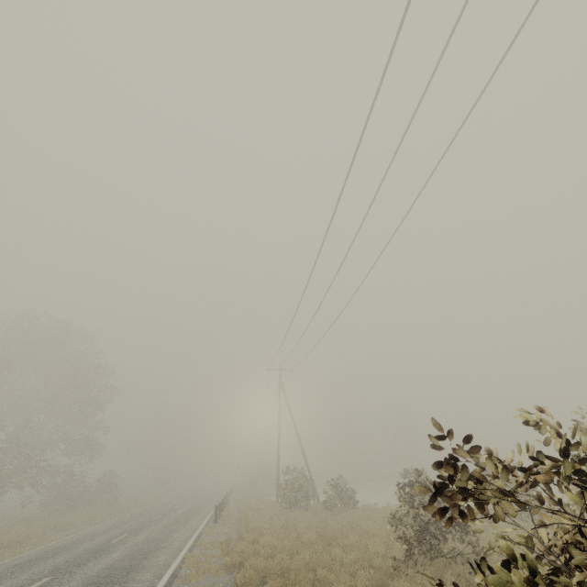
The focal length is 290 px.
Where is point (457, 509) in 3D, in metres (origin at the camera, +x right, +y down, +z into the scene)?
(1.44, 1.90, 2.58)

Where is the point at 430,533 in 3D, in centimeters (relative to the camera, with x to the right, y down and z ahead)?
(387, 677, 828)

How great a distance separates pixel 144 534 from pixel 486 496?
18939 mm

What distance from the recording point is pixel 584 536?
2.23 metres

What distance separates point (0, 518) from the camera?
24156mm

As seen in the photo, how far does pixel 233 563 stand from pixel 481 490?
35.6ft

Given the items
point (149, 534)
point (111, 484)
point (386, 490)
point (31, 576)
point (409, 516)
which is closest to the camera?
point (409, 516)

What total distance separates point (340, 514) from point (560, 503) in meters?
18.9

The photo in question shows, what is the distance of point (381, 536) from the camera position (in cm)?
1177

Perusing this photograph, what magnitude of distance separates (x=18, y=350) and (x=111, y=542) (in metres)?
25.2

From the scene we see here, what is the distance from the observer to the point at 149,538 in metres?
14.0

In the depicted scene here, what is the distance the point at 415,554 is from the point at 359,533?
3.47m

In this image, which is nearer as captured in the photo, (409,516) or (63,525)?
(409,516)

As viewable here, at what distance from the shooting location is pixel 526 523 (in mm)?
11914

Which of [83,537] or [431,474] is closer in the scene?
[83,537]

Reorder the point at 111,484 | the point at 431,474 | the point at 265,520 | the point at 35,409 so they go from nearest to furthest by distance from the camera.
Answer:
the point at 265,520 < the point at 35,409 < the point at 111,484 < the point at 431,474

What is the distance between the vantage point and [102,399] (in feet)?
100

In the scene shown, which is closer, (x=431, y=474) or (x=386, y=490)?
(x=386, y=490)

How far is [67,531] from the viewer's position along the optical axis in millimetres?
19344

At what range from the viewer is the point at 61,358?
30.8 meters

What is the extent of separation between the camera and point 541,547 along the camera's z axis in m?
2.90

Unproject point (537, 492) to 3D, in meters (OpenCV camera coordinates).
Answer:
(2.54, 2.07, 3.05)
